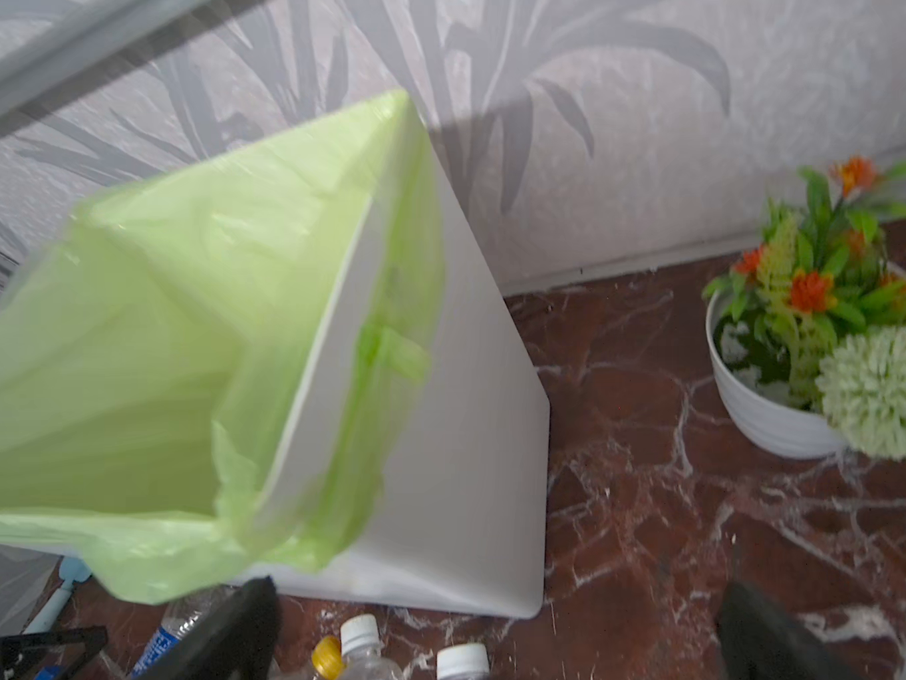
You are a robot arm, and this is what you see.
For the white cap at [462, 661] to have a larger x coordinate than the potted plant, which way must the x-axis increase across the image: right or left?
Left.
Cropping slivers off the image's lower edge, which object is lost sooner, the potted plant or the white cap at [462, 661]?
The white cap.
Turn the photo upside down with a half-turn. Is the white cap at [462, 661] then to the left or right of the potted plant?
Right.
